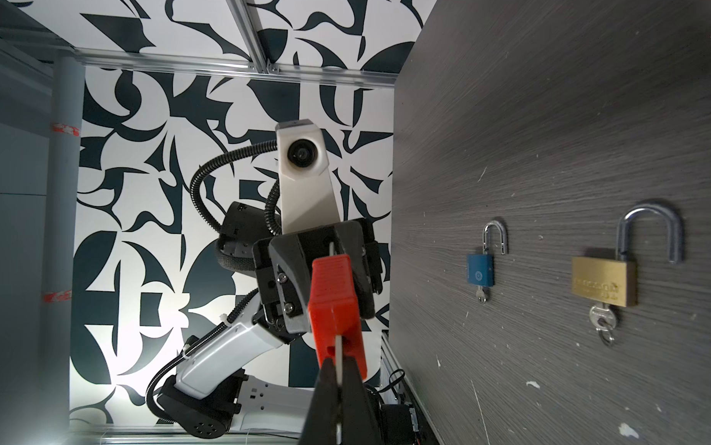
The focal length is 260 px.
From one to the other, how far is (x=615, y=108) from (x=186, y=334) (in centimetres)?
96.0

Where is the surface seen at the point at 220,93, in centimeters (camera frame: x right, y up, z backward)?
(-42.1, 37.2, -77.3)

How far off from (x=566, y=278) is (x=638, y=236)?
5.8 cm

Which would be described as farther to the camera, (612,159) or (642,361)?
(612,159)

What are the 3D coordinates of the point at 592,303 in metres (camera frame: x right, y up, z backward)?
(0.172, -0.055, -0.201)

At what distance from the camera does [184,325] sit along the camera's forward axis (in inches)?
29.10

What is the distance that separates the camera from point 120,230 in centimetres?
72.0

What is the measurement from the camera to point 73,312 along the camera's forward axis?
698 mm

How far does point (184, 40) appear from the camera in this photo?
0.67 meters

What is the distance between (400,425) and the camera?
0.48 m

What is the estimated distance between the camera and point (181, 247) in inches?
29.27

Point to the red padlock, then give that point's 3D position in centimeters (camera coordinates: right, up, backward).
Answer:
[331, 293], at (-1.0, -2.7, -10.4)

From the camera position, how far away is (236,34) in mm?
647

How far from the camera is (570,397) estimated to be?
8.42 inches

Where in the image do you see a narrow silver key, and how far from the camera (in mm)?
(338, 349), 93 mm

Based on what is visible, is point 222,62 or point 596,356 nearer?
point 596,356

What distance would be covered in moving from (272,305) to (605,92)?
0.946 feet

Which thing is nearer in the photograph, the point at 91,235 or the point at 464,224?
the point at 464,224

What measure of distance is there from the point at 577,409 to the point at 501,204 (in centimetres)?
17.8
